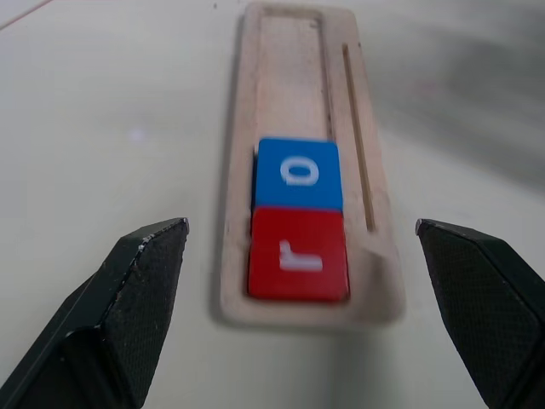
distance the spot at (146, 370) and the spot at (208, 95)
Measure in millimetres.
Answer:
Around 112 millimetres.
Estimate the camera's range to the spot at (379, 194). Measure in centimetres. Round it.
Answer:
12 centimetres, roughly.
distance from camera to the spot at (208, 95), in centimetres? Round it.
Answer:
Depth: 15 centimetres.
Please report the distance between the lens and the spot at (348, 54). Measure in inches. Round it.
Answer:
Depth: 6 inches.
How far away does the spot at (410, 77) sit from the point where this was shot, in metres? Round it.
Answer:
I'd estimate 0.16 metres.
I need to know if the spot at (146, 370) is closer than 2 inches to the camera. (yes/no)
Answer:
No
